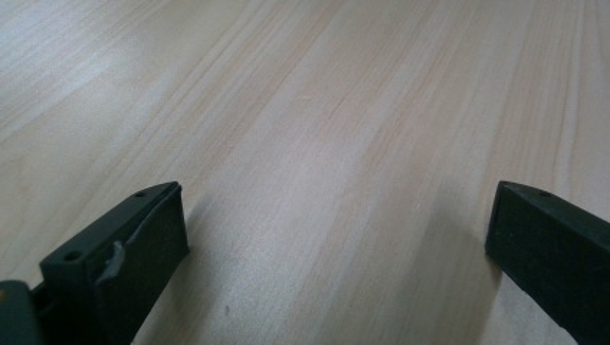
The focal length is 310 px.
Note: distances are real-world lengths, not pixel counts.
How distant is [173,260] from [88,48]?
0.393 ft

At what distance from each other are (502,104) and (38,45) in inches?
8.25

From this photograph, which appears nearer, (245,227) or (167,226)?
(167,226)

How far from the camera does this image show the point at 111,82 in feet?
0.437

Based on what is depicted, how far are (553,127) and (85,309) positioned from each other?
16.7 cm

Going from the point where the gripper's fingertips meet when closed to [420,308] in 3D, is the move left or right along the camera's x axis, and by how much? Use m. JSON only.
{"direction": "right", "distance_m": 0.027}

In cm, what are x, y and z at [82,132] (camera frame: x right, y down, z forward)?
(-8.7, -1.6, 12.2)

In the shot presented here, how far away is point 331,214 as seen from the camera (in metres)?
0.110

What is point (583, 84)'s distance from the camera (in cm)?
14.0

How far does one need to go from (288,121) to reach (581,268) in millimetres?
98

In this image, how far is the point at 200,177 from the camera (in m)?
0.115

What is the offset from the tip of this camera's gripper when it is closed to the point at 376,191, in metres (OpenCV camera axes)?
(0.016, 0.000, 0.001)

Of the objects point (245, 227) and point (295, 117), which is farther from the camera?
point (295, 117)

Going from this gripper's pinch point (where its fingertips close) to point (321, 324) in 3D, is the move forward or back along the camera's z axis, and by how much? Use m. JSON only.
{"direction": "back", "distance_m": 0.019}

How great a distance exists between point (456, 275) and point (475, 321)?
0.014 m

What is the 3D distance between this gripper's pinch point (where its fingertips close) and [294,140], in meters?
0.026

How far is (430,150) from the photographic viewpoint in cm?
12.3

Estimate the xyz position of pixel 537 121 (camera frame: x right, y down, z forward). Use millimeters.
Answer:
(98, -22, 131)

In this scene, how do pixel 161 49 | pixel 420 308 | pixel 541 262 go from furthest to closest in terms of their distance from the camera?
pixel 161 49, pixel 420 308, pixel 541 262

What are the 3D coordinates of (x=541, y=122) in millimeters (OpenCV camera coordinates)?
(100, -21, 131)

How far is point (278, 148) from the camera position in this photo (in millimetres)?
121

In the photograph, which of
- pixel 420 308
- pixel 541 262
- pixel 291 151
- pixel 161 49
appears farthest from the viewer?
pixel 161 49

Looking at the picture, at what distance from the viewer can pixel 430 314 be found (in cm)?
9.7

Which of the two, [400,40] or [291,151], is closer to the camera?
[291,151]

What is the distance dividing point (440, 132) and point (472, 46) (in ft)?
0.185

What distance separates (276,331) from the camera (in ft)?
0.306

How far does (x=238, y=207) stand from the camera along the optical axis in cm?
11.0
